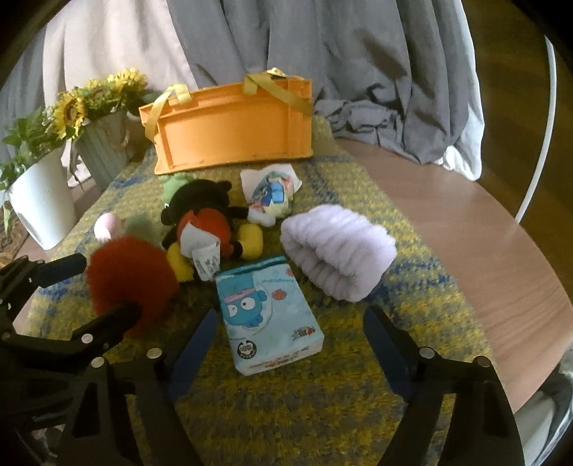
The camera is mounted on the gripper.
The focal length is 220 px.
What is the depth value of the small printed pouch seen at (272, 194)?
20.7 cm
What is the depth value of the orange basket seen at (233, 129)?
30.7 cm
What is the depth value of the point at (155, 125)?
27.0 cm
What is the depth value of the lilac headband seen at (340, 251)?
13.7 cm
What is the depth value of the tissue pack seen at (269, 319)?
11.8 cm
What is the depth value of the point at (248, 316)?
12.0 cm
